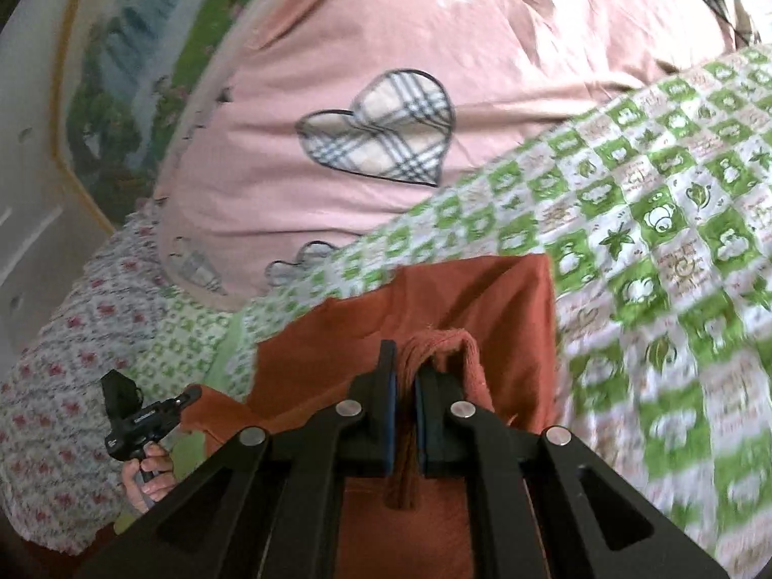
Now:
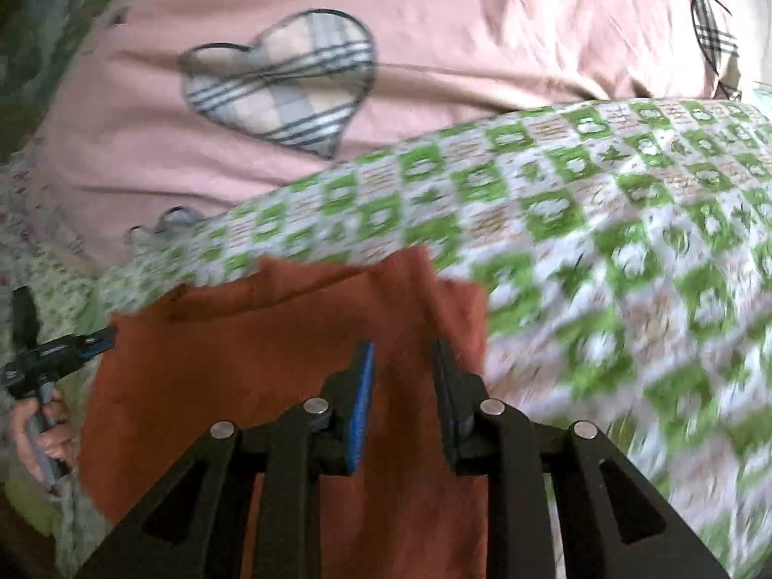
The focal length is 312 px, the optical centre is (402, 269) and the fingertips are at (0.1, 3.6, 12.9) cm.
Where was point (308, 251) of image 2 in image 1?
[431, 257]
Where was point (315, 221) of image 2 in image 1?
[434, 235]
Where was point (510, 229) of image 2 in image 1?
[570, 214]
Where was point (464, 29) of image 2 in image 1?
[510, 61]
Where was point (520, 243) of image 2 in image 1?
[578, 223]
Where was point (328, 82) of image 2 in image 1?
[420, 127]
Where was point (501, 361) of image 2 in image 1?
[571, 309]
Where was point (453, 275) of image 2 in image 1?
[533, 254]
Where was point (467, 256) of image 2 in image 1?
[541, 239]
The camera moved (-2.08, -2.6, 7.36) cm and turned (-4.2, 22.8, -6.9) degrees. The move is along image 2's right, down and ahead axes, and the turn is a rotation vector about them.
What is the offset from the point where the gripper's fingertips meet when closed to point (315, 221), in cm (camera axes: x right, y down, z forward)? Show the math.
Match in image 1: (434, 235)
Lens distortion: too large to triangulate
Depth ≈ 26.6 cm
Right of the camera ≈ -7.7 cm
Down from the camera ≈ -4.2 cm
From the fingertips = (right, down, depth) - fingertips = (-7.7, -4.2, 26.6) - (0.1, 3.6, 12.9) = (-7.8, -7.8, 13.7) cm
Between the fingers? no
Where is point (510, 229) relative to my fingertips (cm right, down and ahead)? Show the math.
Match in image 1: (570, 214)
Lens distortion: too large to triangulate
Depth ≈ 18.3 cm
Right of the camera ≈ 6.6 cm
Down from the camera ≈ -2.5 cm
From the fingertips = (right, down, depth) - fingertips = (6.6, -2.5, 18.3) - (0.1, 3.6, 12.9) = (6.5, -6.1, 5.4) cm
Between the fingers? no
